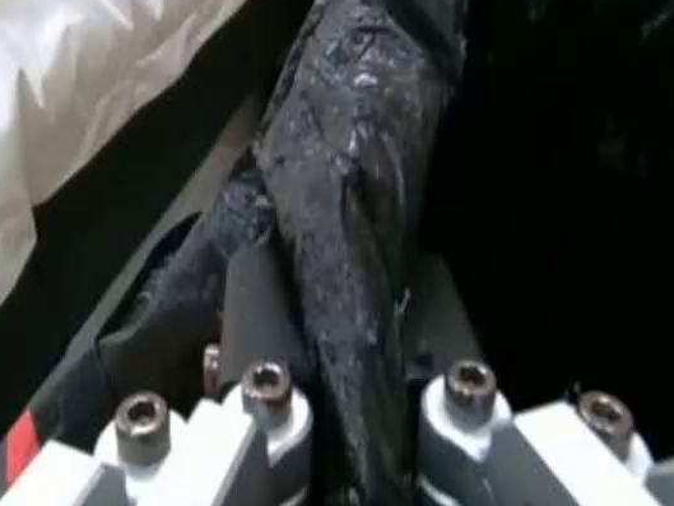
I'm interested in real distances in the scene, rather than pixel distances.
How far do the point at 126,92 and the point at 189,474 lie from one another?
59.0 cm

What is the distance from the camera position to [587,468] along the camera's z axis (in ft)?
0.256

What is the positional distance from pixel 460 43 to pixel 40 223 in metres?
0.488

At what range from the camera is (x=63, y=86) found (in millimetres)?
503

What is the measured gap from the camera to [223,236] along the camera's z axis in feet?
0.446

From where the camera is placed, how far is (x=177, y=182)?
29.99 inches

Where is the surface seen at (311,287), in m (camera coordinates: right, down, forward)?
(-0.005, 0.004, 0.106)

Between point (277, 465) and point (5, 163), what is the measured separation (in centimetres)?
42.0

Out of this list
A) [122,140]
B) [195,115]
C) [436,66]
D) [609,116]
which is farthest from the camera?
[195,115]

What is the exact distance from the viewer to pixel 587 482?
77mm

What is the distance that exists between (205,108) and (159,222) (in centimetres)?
16.2

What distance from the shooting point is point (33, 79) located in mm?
467

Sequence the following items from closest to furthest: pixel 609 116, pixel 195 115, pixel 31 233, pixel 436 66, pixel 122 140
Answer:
pixel 436 66 < pixel 609 116 < pixel 31 233 < pixel 122 140 < pixel 195 115

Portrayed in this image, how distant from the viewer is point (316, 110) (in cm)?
12.1

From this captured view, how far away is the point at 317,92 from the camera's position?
0.123m

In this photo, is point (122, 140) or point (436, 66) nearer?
point (436, 66)

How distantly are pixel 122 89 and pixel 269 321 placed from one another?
55.3cm

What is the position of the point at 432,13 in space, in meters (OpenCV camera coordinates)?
(0.019, -0.037, 0.131)

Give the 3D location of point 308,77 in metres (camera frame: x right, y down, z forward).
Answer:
(-0.006, -0.027, 0.127)

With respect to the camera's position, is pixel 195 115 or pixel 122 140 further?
pixel 195 115

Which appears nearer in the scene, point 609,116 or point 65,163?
point 609,116

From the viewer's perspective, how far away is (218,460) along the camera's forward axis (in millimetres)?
81

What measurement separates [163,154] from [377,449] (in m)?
0.679
